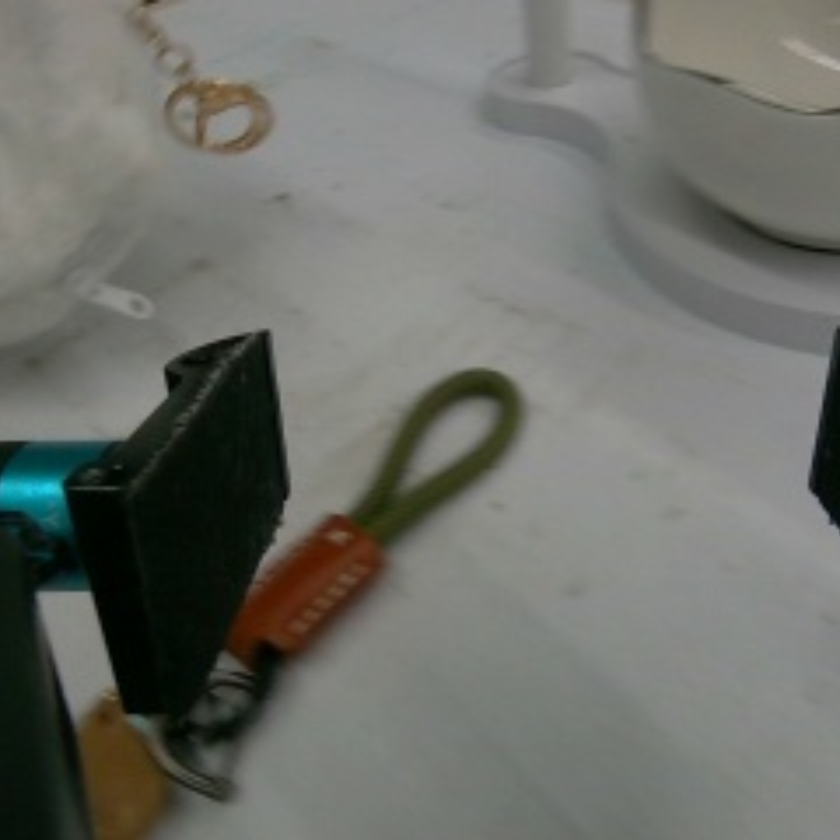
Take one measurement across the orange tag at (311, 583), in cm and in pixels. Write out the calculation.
True span ≈ 3.8 cm
Edge pixels: (238, 658), (361, 534)
Apparent span = √((361 - 238)² + (658 - 534)²) = 175 px
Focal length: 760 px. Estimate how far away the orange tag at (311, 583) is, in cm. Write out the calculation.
Depth = focal length · true span / apparent span = 760 · 3.8 / 175 = 16.5 cm
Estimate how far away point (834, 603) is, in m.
0.17
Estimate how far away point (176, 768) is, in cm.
15.6
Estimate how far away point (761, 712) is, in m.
0.15
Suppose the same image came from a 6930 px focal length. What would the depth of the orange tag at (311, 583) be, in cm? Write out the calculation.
Depth = focal length · true span / apparent span = 6930 · 3.8 / 175 = 150.5 cm
